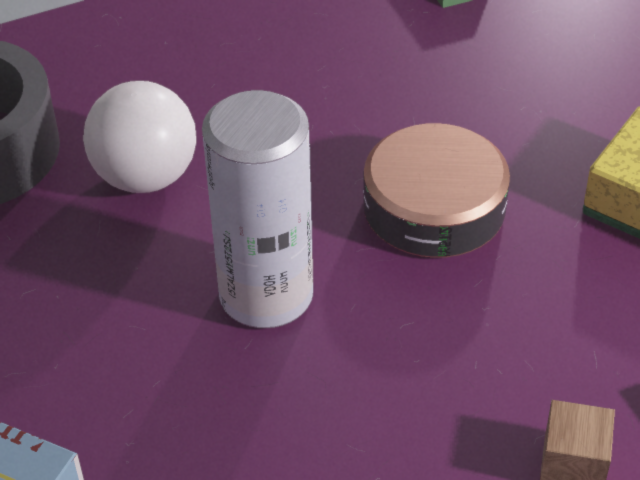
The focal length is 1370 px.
**What's the z-distance of the cube located at (577, 442) from the camera?**
The cube located at (577, 442) has a depth from the camera of 669mm.

**From this vantage point, how far off is the ball located at (139, 136)?**
The depth of the ball located at (139, 136) is 788mm.

**How far away does the can located at (435, 190) sit from the point where this was shot?**
The depth of the can located at (435, 190) is 784mm.

**I'd like the distance from the camera to the point at (574, 90).**
The point at (574, 90) is at a depth of 895mm.

